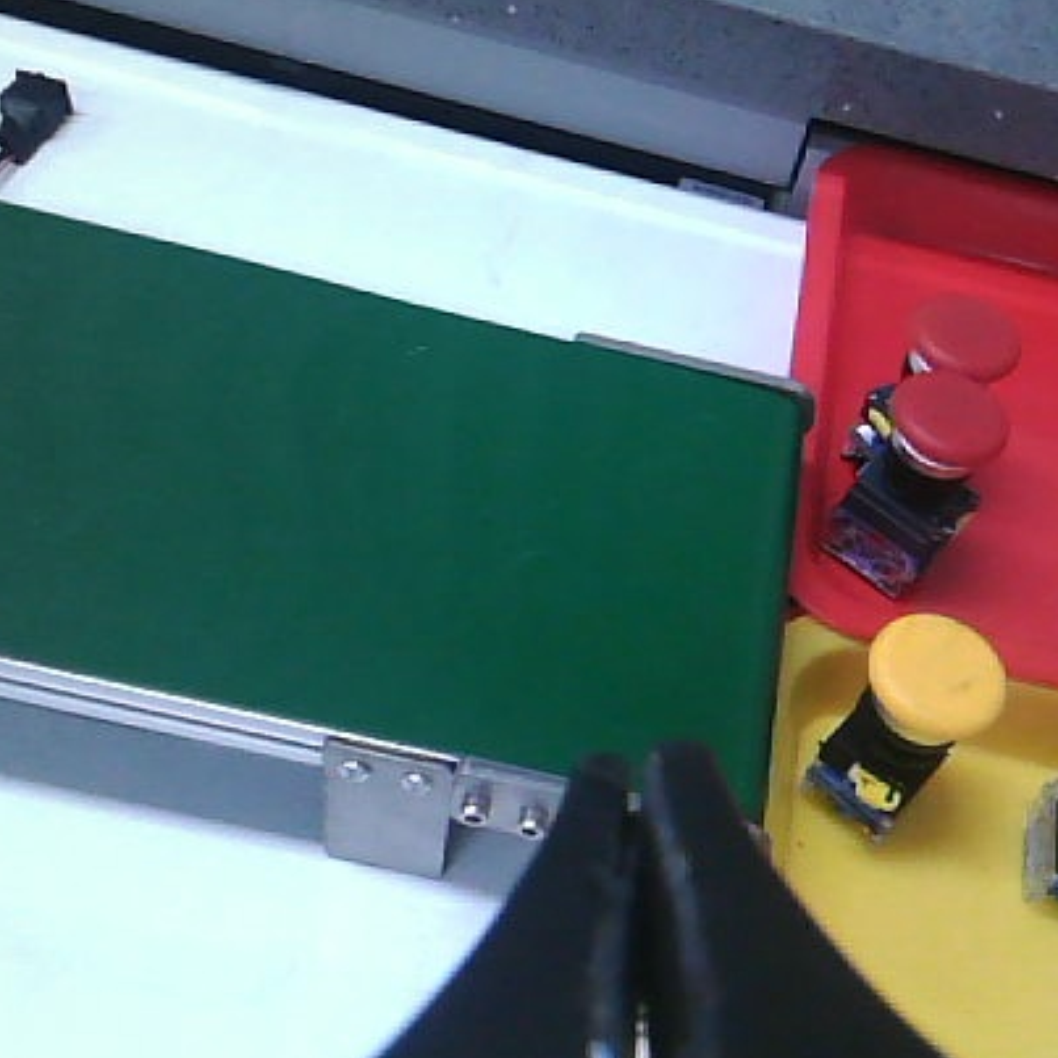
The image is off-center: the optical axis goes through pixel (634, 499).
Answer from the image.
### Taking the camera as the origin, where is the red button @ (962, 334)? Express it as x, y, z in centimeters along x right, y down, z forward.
(10.8, -5.4, 42.8)

